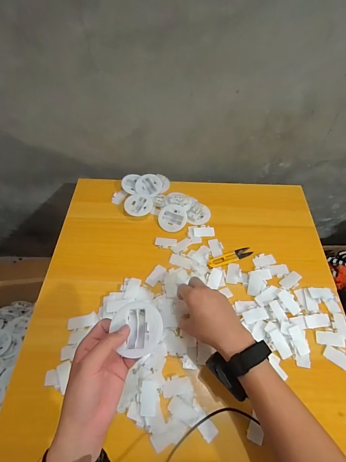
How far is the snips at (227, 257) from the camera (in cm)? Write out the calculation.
Endpoints: (207, 266), (250, 250)
True size ~ 10.0 cm
Apparent size = sqrt((250 - 207)**2 + (266 - 250)**2) = 46 px
Focal length ~ 270 px
Depth = focal length * true size / apparent size = 270 * 10.0 / 46 = 58.7 cm
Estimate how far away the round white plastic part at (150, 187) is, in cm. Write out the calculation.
Endpoints: (134, 185), (162, 185)
True size ~ 7.0 cm
Apparent size = 162 - 134 = 28 px
Depth = focal length * true size / apparent size = 270 * 7.0 / 28 = 67.5 cm
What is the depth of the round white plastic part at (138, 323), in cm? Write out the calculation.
Endpoints: (136, 300), (136, 359)
True size ~ 7.5 cm
Apparent size = 359 - 300 = 59 px
Depth = focal length * true size / apparent size = 270 * 7.5 / 59 = 34.3 cm
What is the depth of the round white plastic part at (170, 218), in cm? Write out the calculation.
Endpoints: (157, 218), (187, 218)
True size ~ 7.1 cm
Apparent size = 187 - 157 = 30 px
Depth = focal length * true size / apparent size = 270 * 7.1 / 30 = 63.9 cm
